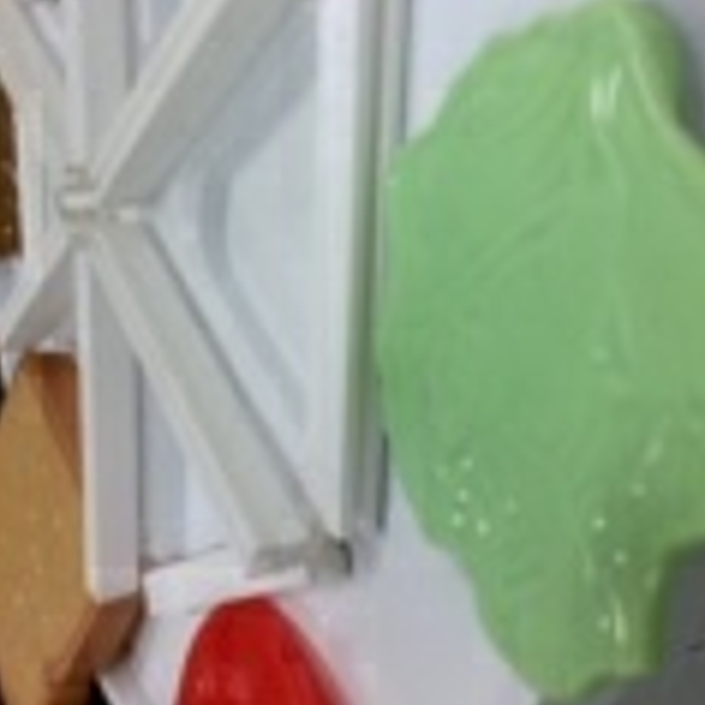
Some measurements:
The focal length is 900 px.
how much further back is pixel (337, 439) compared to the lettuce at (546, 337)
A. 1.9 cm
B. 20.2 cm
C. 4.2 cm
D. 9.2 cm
C. 4.2 cm
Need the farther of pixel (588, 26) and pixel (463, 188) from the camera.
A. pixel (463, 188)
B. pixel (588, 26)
A. pixel (463, 188)
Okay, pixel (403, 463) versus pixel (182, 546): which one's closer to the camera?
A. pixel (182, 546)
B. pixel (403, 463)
B. pixel (403, 463)
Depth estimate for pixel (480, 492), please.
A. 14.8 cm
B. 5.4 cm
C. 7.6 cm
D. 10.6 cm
D. 10.6 cm
